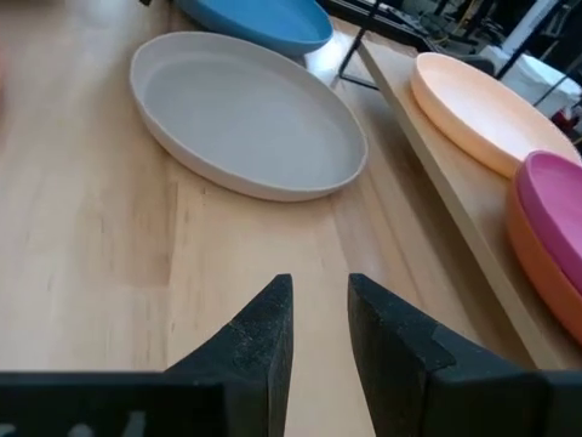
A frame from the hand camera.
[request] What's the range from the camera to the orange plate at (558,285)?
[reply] 0.196 metres
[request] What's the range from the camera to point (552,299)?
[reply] 0.201 metres
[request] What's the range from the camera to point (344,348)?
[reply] 0.208 metres
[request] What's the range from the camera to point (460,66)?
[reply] 0.423 metres
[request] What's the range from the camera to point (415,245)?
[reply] 0.292 metres
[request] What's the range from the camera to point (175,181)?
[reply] 0.237 metres
